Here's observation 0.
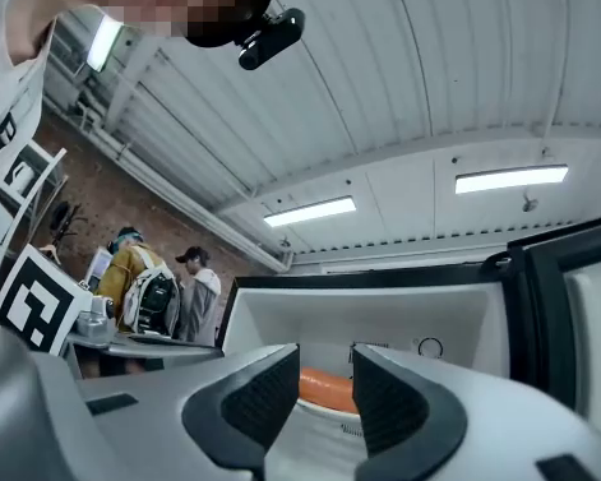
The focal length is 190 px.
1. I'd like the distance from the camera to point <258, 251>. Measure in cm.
342
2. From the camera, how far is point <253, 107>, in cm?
159
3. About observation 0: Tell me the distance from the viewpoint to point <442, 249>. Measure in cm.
260
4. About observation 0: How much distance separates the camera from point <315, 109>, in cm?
151
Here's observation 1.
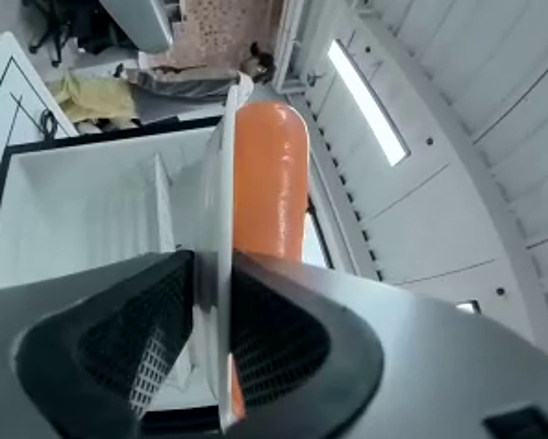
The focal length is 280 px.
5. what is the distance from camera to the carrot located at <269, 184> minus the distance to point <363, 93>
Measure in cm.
-190
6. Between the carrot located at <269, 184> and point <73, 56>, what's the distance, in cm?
306
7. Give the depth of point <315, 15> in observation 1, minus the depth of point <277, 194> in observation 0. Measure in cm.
44
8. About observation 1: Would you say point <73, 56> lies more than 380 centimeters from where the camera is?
No
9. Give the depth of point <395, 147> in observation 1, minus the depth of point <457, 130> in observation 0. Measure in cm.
66
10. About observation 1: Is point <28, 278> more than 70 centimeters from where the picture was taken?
No
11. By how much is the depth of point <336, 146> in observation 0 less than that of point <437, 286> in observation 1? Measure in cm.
65
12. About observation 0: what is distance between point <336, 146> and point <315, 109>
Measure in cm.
42
